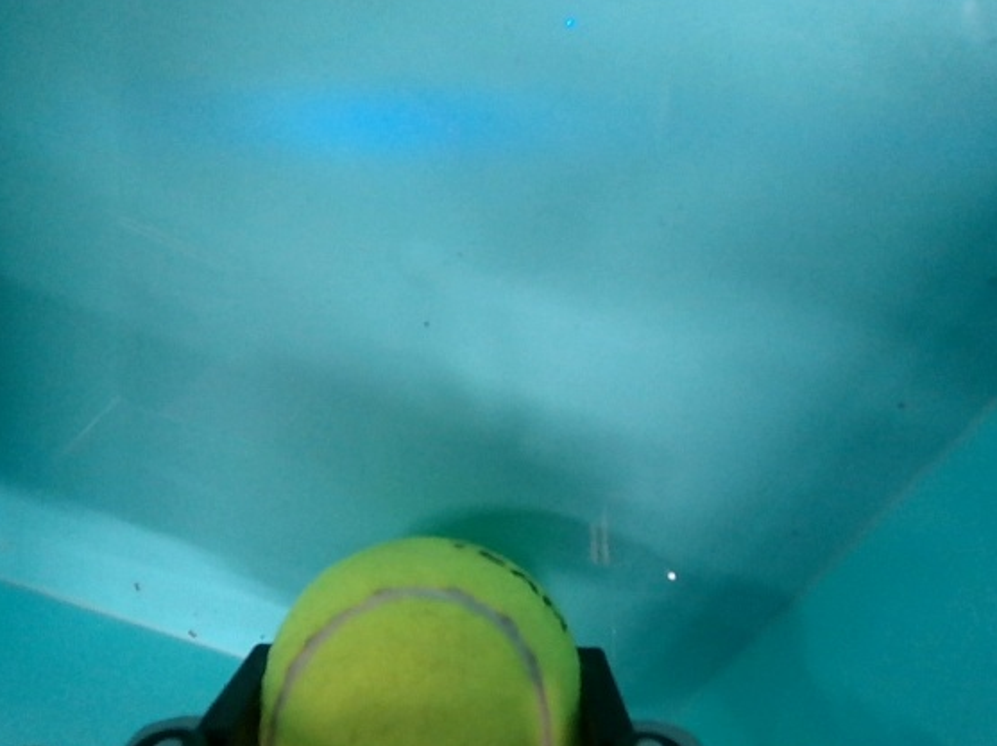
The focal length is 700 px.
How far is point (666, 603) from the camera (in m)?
0.178
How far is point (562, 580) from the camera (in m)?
0.178
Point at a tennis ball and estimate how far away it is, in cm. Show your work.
Location: (421, 714)
Edge pixels: (262, 695), (577, 695)
Size in pixels = 577 - 262 = 315 px
Physical size ≈ 6.0 cm
Depth = focal length · physical size / size in pixels = 700 · 6.0 / 315 = 13.3 cm
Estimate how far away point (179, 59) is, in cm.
11.3
